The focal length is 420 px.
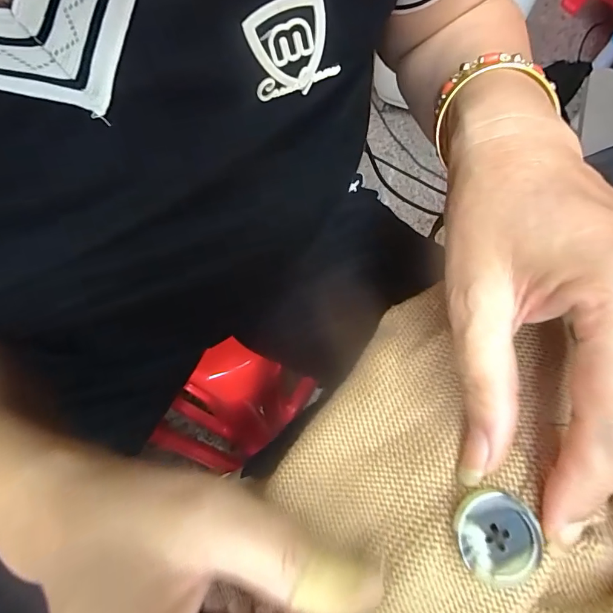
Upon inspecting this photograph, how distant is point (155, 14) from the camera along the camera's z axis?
5.48 inches

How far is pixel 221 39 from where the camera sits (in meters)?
0.154

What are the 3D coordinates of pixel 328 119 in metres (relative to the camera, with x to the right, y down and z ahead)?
(0.011, -0.094, 0.202)

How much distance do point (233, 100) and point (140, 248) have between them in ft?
0.282

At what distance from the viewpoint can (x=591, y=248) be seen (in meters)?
0.112

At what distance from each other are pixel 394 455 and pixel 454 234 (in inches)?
3.37

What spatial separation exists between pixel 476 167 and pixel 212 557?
0.159 meters

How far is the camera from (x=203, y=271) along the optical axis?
239 mm

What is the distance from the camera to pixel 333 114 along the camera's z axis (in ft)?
0.659

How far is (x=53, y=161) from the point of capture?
0.168m

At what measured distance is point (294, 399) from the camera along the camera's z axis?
2.615ft

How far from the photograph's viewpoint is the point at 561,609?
0.450 feet

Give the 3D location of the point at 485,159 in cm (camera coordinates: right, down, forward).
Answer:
(6.7, -5.5, 15.0)

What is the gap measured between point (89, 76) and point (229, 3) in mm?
57

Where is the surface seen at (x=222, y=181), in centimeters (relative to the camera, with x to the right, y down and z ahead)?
(-4.0, -6.1, 20.0)

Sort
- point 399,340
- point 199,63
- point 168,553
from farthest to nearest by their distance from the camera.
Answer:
point 399,340, point 199,63, point 168,553

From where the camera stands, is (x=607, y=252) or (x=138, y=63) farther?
(x=138, y=63)

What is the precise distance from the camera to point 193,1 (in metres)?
0.141

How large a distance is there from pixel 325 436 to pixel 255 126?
0.139 metres

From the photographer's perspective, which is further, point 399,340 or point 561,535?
point 399,340

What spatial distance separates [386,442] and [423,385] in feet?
0.092

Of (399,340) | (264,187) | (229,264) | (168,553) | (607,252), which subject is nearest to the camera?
(607,252)

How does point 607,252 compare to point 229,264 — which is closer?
point 607,252
